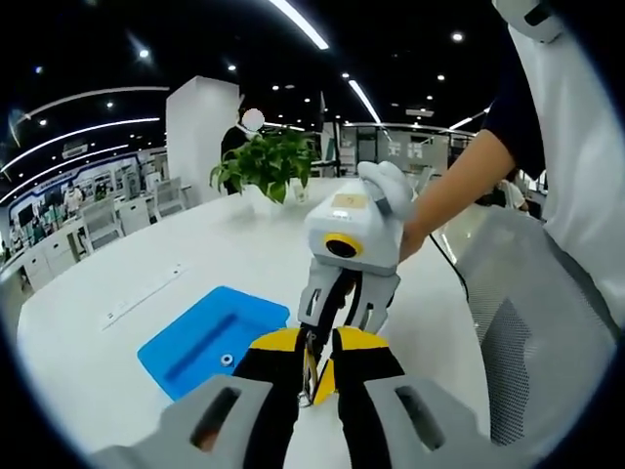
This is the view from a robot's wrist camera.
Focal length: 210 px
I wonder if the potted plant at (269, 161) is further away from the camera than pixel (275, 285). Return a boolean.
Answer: true
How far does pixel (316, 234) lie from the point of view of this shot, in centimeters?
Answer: 14.7
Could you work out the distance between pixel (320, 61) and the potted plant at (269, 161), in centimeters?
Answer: 350.5
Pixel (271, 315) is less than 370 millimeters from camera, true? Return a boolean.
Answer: true
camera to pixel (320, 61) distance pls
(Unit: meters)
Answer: 2.675
